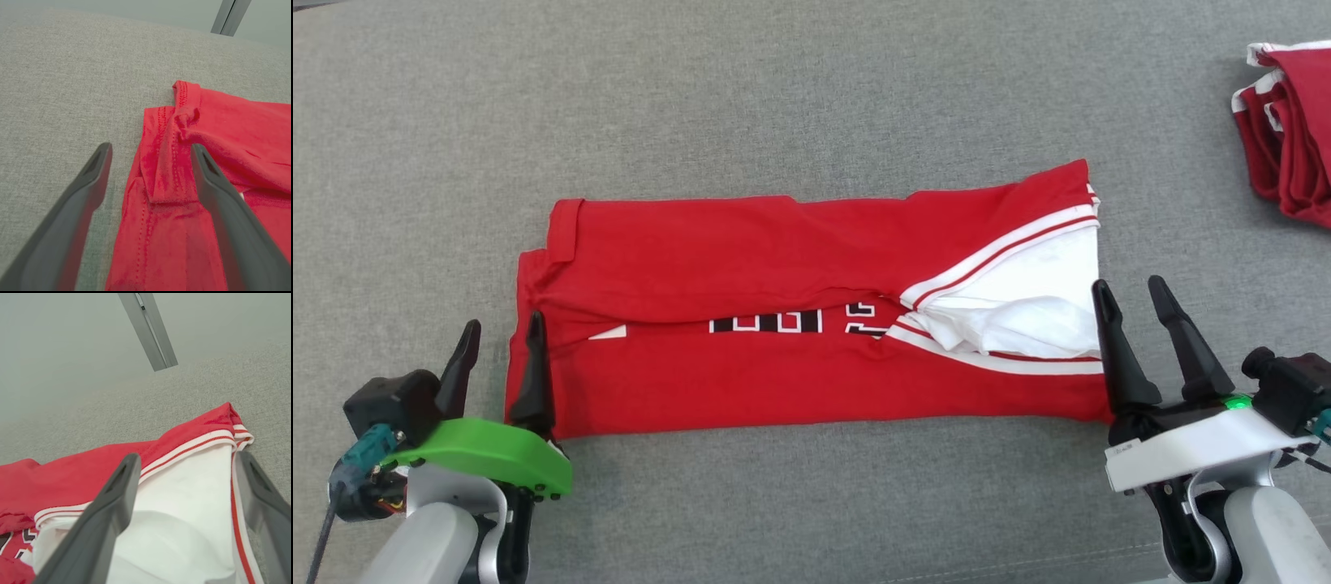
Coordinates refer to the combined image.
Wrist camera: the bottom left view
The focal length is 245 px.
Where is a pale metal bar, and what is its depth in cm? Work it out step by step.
Position in the image: (137, 311)
Edges: (129, 319), (157, 306)
Size in pixels = sqrt((157 - 129)**2 + (319 - 306)**2) = 31 px
True size ~ 7.7 cm
Depth = focal length * true size / size in pixels = 245 * 7.7 / 31 = 60.9 cm
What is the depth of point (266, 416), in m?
0.218
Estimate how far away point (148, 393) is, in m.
0.336
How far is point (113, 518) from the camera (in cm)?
8.0
